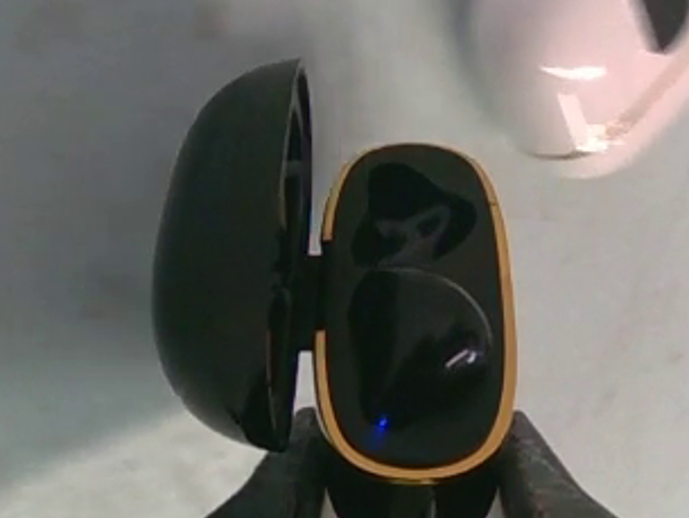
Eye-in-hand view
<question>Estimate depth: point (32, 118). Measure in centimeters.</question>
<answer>Roughly 12.3 centimeters.</answer>
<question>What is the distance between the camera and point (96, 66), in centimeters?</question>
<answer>Roughly 12.5 centimeters.</answer>
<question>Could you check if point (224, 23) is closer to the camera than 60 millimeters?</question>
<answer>No.</answer>
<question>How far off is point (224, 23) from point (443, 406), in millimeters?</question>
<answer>Roughly 61 millimeters.</answer>
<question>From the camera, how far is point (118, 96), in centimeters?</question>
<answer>Roughly 12.8 centimeters.</answer>
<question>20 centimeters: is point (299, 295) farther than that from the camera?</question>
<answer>No.</answer>
